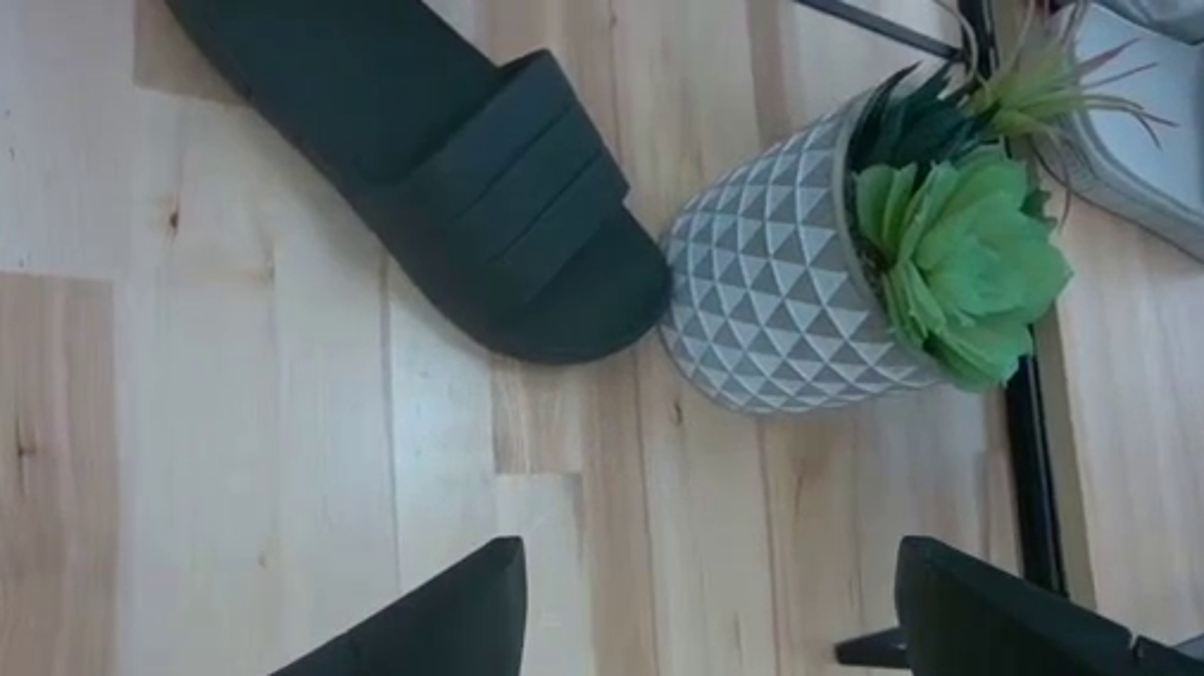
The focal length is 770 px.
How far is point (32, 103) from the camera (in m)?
0.260
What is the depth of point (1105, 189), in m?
0.347
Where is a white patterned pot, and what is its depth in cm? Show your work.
Position in the image: (784, 346)
Opposite edges: (748, 162), (817, 408)
Size in pixels = √((817 - 748)² + (408 - 162)²) = 255 px
Actual size ≈ 11.8 cm
Distance from the camera = focal length · actual size / size in pixels = 770 · 11.8 / 255 = 35.6 cm
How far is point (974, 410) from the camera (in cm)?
54.5
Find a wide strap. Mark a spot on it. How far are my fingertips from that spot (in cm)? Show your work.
Where the fingertips would meet: at (714, 563), depth ≈ 10.9 cm
Wide strap: at (503, 203), depth ≈ 29.4 cm
Forward = object depth - fingertip depth = 29.4 - 10.9 = 18.5 cm
Right of the fingertips ≈ -6.3 cm
Down from the fingertips ≈ -10.6 cm
Distance = √(forward² + right² + down²) = √(18.5² + (-6.3)² + (-10.6)²) = 22.2 cm
